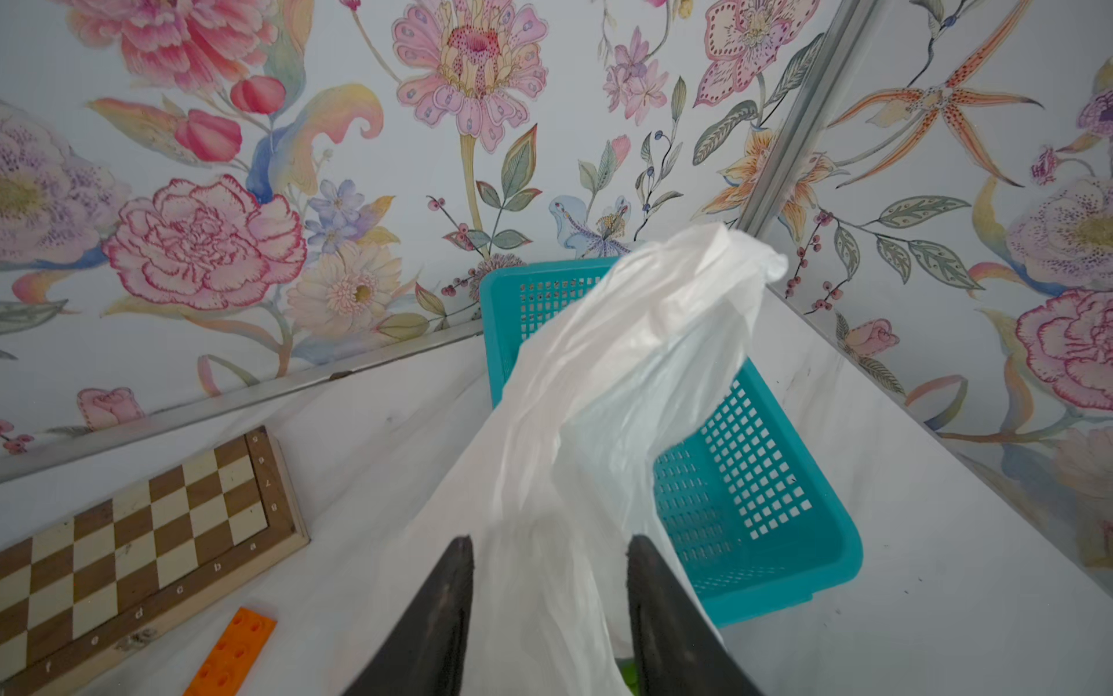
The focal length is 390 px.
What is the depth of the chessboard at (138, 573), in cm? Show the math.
Real size ≈ 12.6 cm
Edges: (103, 501), (167, 630)
Size in the image = √((167 - 103)² + (630 - 501)²) = 144 px
Depth = focal length · real size / size in the image = 390 · 12.6 / 144 = 34.1 cm
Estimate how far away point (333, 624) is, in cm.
32.6
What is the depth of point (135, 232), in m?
0.342
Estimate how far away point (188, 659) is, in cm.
30.6
